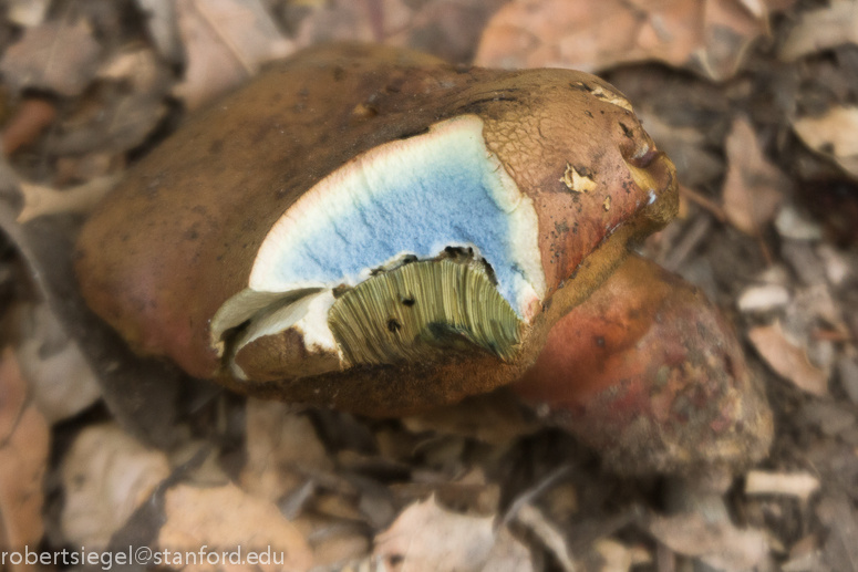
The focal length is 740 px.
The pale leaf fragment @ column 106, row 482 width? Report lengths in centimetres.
2.1 cm

